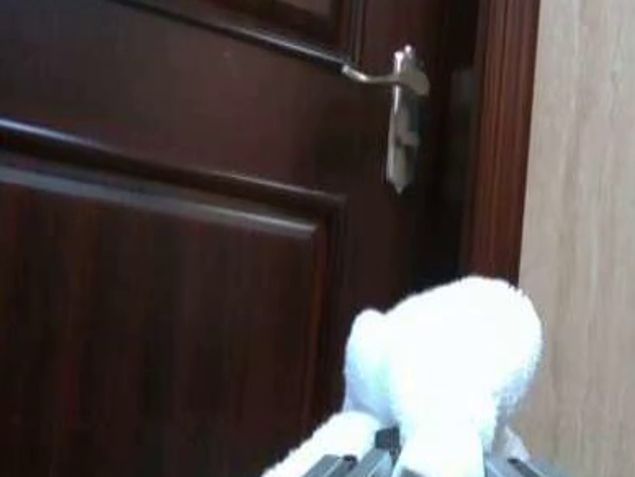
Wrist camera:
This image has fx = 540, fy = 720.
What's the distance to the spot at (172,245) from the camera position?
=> Around 64.9 centimeters
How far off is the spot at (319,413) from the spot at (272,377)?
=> Around 7.1 centimeters
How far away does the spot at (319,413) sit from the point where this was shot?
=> Around 68.1 centimeters
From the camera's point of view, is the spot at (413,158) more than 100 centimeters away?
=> Nope
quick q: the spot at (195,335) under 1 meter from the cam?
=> Yep
